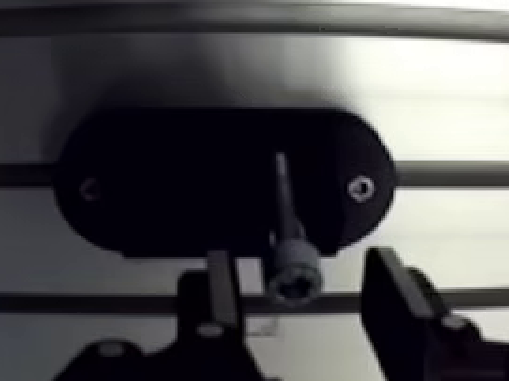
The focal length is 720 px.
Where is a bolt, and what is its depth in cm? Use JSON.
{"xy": [361, 188], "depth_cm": 21.4}
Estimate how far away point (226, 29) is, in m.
0.205
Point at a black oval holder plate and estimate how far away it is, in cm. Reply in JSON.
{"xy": [164, 181], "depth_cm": 21.3}
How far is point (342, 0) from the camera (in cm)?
19.7
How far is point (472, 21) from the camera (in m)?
0.203
